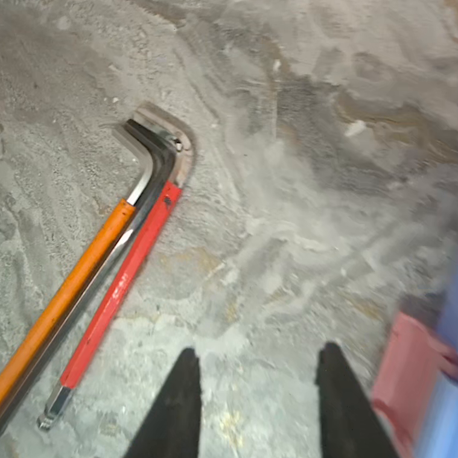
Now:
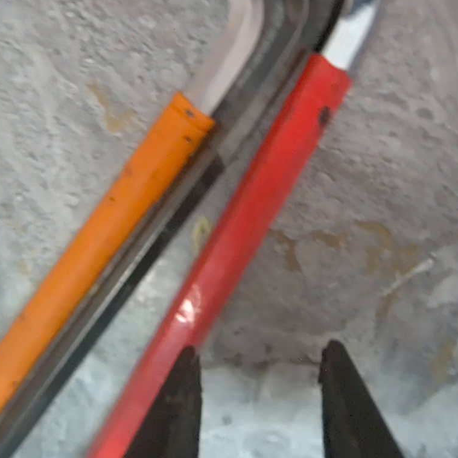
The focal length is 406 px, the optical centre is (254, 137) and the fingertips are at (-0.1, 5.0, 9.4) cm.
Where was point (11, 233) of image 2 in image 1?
[59, 259]
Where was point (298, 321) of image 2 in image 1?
[170, 294]
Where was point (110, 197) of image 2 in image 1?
[95, 240]
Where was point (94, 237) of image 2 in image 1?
[88, 258]
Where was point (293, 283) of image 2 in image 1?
[168, 276]
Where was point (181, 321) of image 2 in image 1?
[118, 289]
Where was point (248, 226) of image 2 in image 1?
[144, 249]
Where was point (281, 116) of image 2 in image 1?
[157, 203]
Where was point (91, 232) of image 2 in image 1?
[87, 255]
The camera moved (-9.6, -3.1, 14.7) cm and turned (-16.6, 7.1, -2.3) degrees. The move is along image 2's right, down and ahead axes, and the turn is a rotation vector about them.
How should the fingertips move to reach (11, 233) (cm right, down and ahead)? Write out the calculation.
In image 1: (59, 259)
Lens distortion: small, but non-square pixels can throw off triangulation
Depth by eye ≈ 10.8 cm
Right of the camera ≈ -6.5 cm
Down from the camera ≈ 2.4 cm
From the fingertips = (right, down, depth) - fingertips = (-6.5, 2.4, 10.8) - (-0.1, 5.0, 9.4) = (-6.4, -2.6, 1.4) cm
Between the fingers? no
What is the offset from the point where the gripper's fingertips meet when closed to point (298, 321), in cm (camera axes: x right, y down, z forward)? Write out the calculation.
In image 1: (170, 294)
Lens distortion: small
With the camera's turn undone = (170, 294) rotated by (16.6, -7.1, 2.3) degrees = (119, 168)
Parallax in x = 119 - 298 = -179 px
Pixels from centre = 119 - 254 = -135 px
Depth = (focal length * move right - pixels from centre * move ahead) / parallax = (406 * (-9.6) - (-135) * 14.7) / (-179) = (-3897.6 - (-1984.5)) / (-179) = -1913.1 / (-179) = 10.7 cm
Right of the camera ≈ 1.2 cm
Down from the camera ≈ 4.6 cm
From the fingertips = (right, down, depth) - fingertips = (1.2, 4.6, 10.7) - (-0.1, 5.0, 9.4) = (1.3, -0.4, 1.3) cm
Between the fingers? maybe
